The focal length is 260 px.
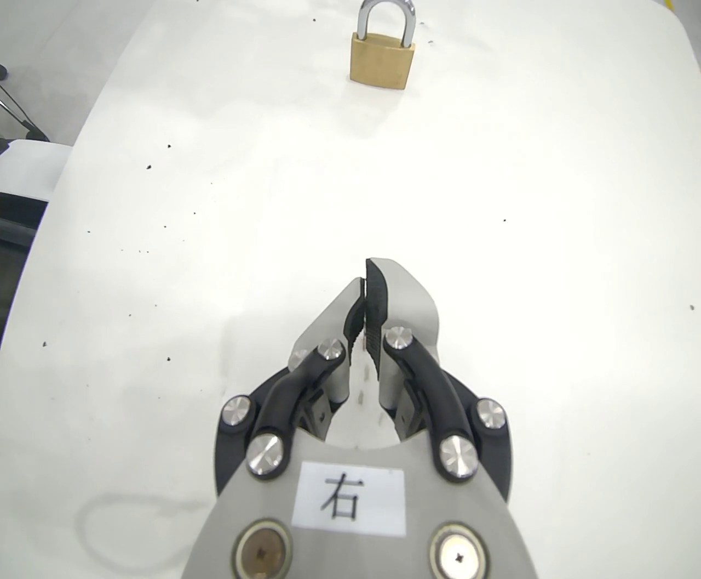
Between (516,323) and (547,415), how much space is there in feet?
0.196

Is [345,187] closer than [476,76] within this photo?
Yes

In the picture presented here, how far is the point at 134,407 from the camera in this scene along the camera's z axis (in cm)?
14.6

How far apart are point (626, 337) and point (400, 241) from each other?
0.565 ft

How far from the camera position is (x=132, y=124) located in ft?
0.615

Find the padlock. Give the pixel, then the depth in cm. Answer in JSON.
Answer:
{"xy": [383, 59], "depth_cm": 18.5}

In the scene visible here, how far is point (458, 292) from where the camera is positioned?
0.562 ft

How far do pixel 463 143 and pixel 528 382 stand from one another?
17.3cm

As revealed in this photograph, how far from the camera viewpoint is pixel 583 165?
201 mm

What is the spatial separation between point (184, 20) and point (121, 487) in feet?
1.188

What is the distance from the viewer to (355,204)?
181 millimetres

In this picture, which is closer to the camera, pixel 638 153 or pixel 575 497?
pixel 575 497

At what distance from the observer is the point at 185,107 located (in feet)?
0.632

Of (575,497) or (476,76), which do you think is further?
(476,76)

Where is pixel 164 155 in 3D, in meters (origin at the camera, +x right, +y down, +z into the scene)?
(-0.139, -0.087, 0.183)

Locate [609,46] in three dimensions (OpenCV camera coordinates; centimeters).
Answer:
(26.0, -23.2, 23.8)

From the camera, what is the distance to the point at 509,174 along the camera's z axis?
194mm

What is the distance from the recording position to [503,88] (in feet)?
0.698
